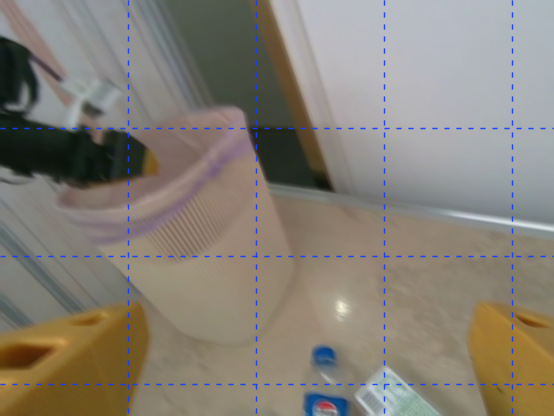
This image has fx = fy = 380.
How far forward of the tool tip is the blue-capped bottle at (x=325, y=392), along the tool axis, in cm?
21.2
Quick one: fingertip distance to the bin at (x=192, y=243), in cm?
40.4
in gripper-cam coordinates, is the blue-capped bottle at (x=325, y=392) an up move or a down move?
down
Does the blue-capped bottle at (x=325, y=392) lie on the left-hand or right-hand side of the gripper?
right
